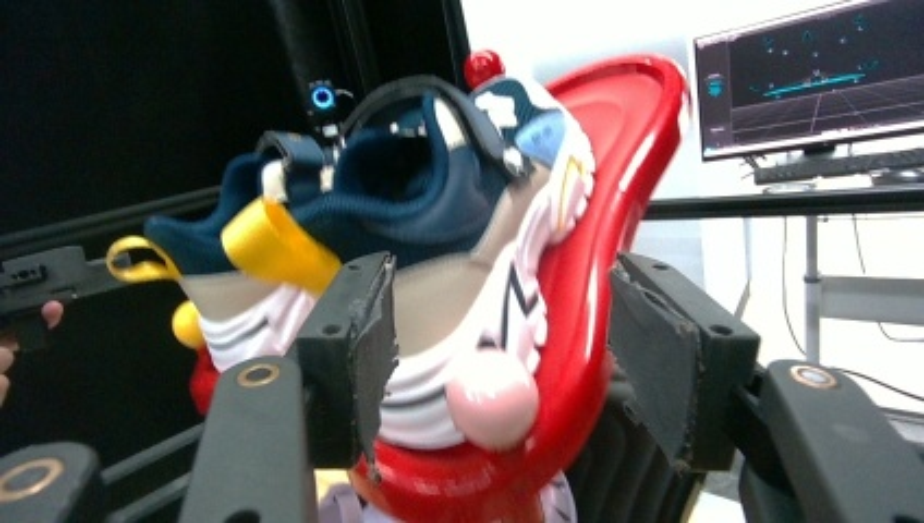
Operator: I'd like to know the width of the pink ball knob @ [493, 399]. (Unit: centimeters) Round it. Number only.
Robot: 3
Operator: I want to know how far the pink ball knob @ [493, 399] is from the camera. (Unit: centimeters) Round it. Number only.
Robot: 15
